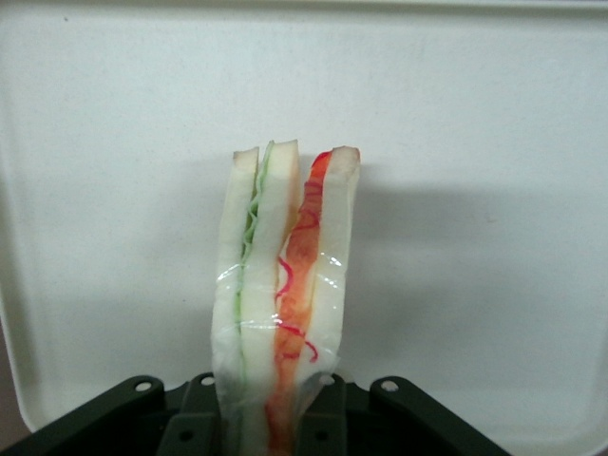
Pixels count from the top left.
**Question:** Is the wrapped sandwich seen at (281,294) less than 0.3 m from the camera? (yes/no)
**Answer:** Yes

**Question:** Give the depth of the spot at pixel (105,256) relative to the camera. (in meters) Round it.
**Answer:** 0.21 m.

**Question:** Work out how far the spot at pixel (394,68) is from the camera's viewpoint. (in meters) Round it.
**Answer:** Close to 0.19 m.

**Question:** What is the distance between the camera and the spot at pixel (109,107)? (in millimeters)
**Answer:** It's 193 mm away.

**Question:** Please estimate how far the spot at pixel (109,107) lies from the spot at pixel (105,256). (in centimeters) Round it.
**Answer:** My estimate is 8 cm.

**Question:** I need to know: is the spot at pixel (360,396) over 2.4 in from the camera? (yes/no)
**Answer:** Yes

